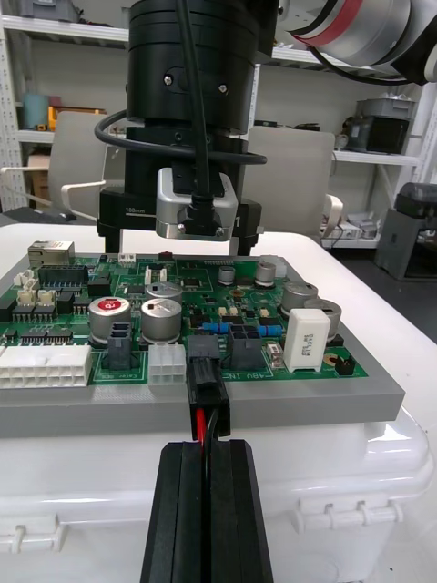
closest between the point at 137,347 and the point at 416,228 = The point at 137,347.
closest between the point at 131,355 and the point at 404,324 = The point at 131,355.
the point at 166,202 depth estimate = 19.1cm.
